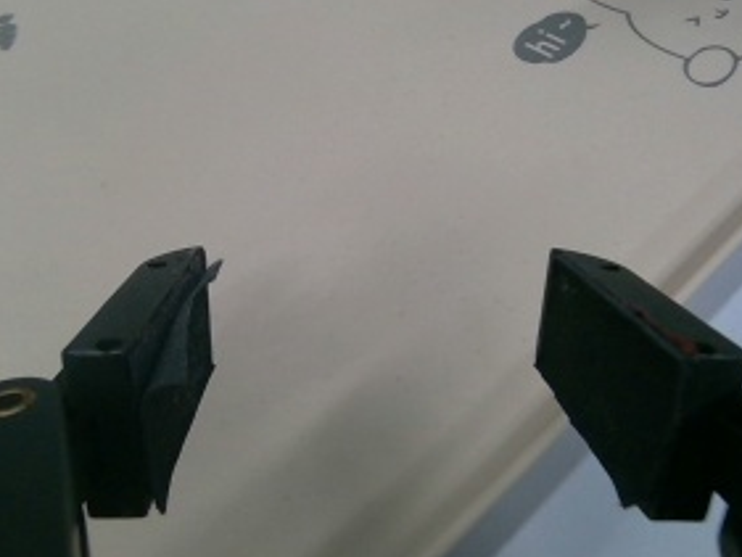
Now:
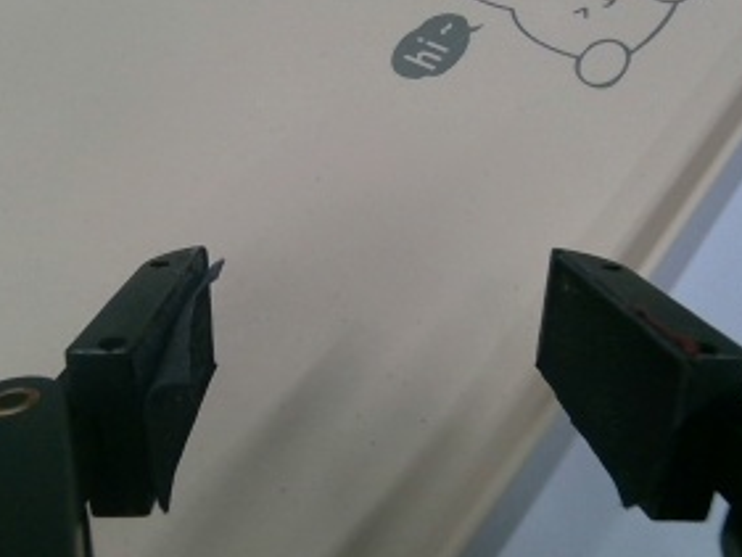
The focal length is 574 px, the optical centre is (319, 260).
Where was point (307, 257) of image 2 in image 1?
[429, 199]
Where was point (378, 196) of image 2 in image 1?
[495, 157]
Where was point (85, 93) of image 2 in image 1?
[242, 48]
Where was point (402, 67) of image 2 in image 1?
[523, 52]
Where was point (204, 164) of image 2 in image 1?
[343, 115]
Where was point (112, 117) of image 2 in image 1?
[264, 69]
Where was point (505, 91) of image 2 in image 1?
[616, 81]
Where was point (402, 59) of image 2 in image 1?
[523, 46]
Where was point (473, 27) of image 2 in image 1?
[590, 25]
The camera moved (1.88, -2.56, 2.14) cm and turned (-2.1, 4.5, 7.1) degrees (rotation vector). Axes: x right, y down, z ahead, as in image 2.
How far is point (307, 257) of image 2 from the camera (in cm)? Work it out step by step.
In image 1: (429, 199)
Lens distortion: small
With the camera's turn undone = (429, 199) rotated by (2.1, -4.5, -7.1) degrees = (374, 168)
Parallax in y = 168 − 257 = -89 px
Pixels from centre = 168 − 260 = -92 px
Depth = (focal length × move down − pixels from centre × move ahead) ÷ parallax = (574 × (-2.56) − (-92) × 2.14) ÷ (-89) = (-1469.44 − (-196.88)) ÷ (-89) = -1272.56 ÷ (-89) = 14.3 cm
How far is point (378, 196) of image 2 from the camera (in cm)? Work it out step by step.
In image 1: (495, 157)
Lens distortion: small
With the camera's turn undone = (495, 157) rotated by (2.1, -4.5, -7.1) degrees = (433, 119)
Parallax in y = 119 − 196 = -77 px
Pixels from centre = 119 − 260 = -141 px
Depth = (focal length × move down − pixels from centre × move ahead) ÷ parallax = (574 × (-2.56) − (-141) × 2.14) ÷ (-77) = (-1469.44 − (-301.74)) ÷ (-77) = -1167.7 ÷ (-77) = 15.2 cm
